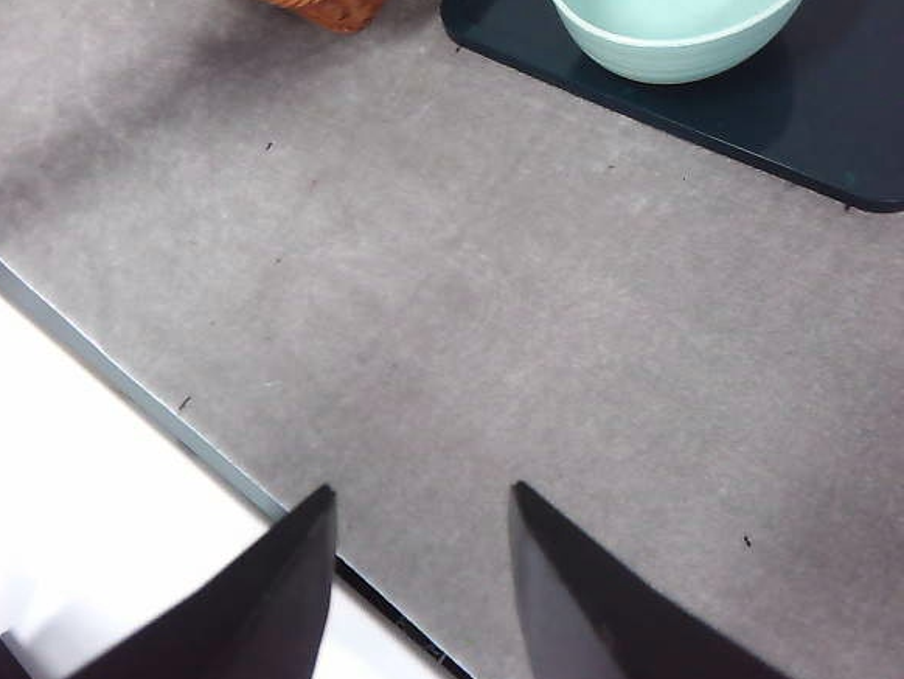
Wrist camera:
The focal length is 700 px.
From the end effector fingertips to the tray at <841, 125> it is 295 millimetres.
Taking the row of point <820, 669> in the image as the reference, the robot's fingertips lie above it.
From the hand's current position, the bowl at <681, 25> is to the right.
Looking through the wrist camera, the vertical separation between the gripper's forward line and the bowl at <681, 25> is 91 millimetres up.
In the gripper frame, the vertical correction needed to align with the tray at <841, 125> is 48 millimetres up.
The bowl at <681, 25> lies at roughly 353 millimetres from the camera.
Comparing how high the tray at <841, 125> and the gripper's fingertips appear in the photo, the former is higher.
